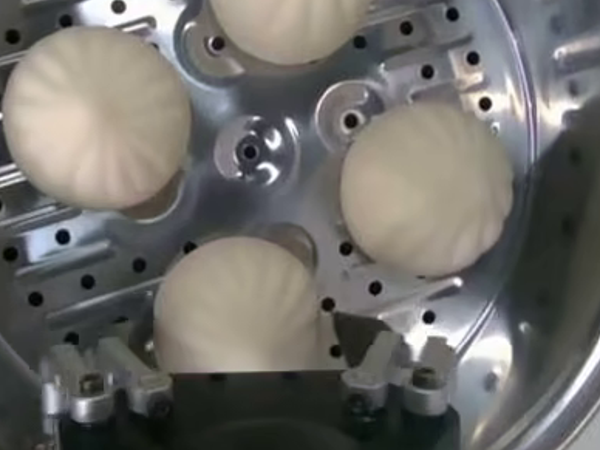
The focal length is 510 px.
Prompt: Give me the range from the camera to the perforated tray seen at 257,152. Use a full sentence.
Response: The range from the camera to the perforated tray seen at 257,152 is 9.2in.

Prompt: From where the camera stands, is the point at 313,130 or the point at 218,407 closer? Use a full sentence.
Response: Weighing the point at 313,130 against the point at 218,407 for camera distance, the nearer is the point at 218,407.

Prompt: Depth estimate for the point at 5,441, please. Use a full sentence.
Response: Along the camera's viewing axis, the point at 5,441 is 6.7in out.

Prompt: How far off is the point at 432,322 from whoever took this picture? Use a full sentence.
Response: The z-distance from the camera to the point at 432,322 is 10.0in.

Prompt: Work out how far the perforated tray seen at 257,152 is from the point at 432,322. Use a full sentence.
Response: In the real scene, the perforated tray seen at 257,152 and the point at 432,322 are separated by 4.5in, point to point.

